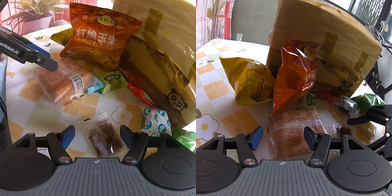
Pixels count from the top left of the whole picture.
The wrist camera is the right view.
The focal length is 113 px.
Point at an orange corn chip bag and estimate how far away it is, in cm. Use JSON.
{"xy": [294, 76], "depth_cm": 14.9}
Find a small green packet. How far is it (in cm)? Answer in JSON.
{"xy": [307, 100], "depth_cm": 25.7}
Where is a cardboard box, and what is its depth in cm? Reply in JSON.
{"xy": [330, 37], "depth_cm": 19.6}
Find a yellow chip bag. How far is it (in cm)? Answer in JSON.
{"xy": [250, 81], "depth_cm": 16.4}
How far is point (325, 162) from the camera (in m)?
0.06
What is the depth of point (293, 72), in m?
0.14
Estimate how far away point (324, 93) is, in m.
0.29
